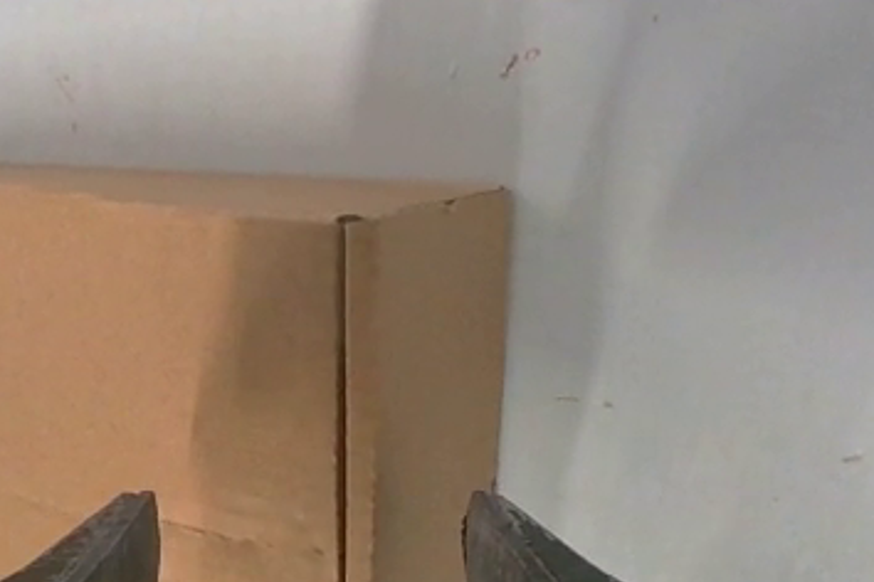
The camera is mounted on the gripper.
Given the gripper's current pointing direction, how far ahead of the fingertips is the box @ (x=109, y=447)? Approximately 30 millimetres.
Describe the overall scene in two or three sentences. A brown cardboard box with a dark seam sits on a pale, lightly marked surface. Two dark gripper fingers reach in from the bottom edge of the view. Soft shadows fall across both the cardboard and the surface.
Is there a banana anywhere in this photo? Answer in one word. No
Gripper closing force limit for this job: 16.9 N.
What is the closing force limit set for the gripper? 16.9 N
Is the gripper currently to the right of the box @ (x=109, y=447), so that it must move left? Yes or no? Yes
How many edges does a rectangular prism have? A rectangular prism has twelve edges.
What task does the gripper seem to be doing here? It seems to be approaching a cardboard box, perhaps to handle it.
